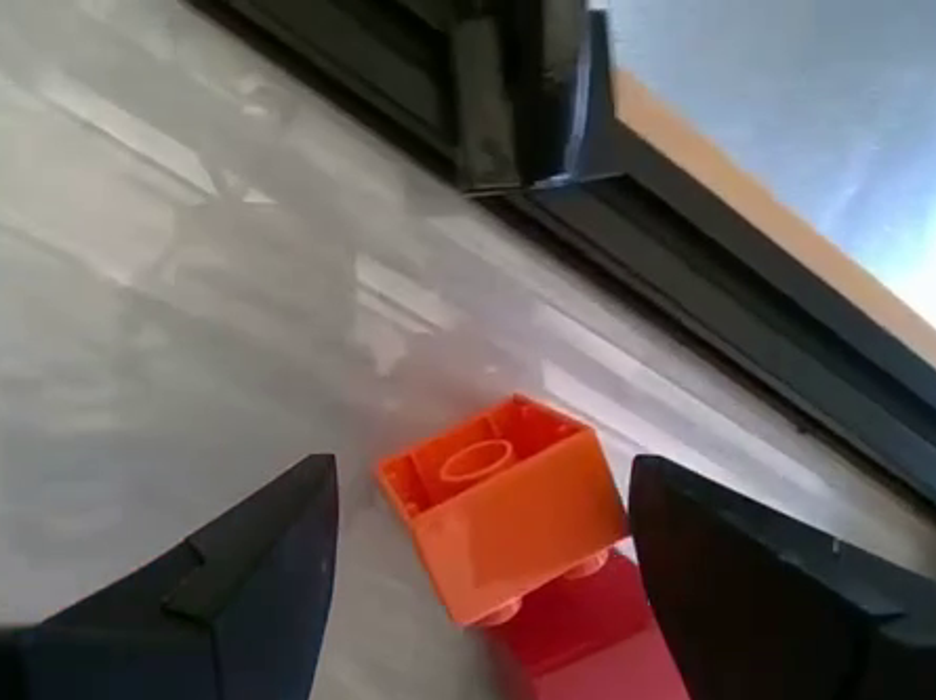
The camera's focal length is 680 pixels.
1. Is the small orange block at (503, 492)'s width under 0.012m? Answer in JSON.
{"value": false}
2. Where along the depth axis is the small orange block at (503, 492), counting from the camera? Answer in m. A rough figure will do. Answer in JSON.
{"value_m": 0.10}
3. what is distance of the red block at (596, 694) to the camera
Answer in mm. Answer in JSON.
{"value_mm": 110}
